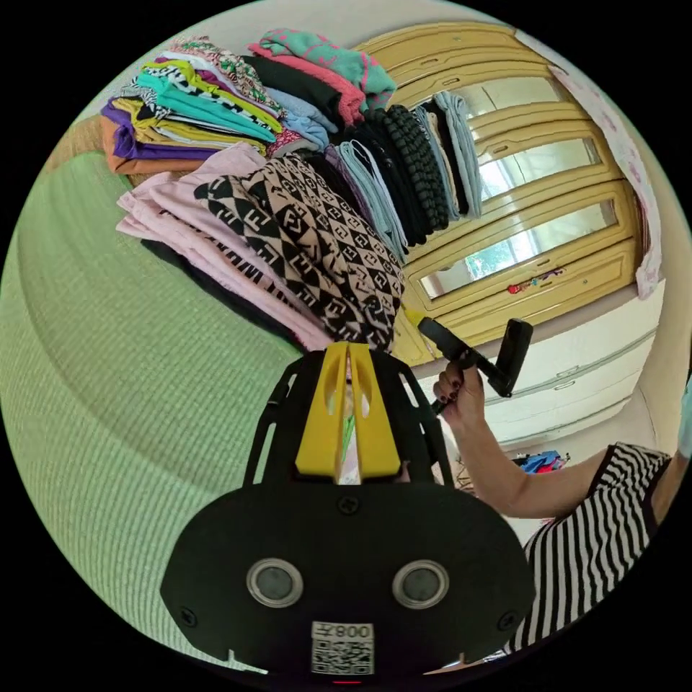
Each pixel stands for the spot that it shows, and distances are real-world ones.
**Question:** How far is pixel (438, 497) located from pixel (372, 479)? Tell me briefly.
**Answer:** roughly 2.3 cm

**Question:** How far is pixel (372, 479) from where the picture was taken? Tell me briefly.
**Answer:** 6.2 cm from the camera.

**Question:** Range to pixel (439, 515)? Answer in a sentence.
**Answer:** The camera is 4.3 cm from pixel (439, 515).

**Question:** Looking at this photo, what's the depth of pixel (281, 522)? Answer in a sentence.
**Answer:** Its depth is about 4.2 cm.

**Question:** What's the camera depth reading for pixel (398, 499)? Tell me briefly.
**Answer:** 4.8 cm, roughly.

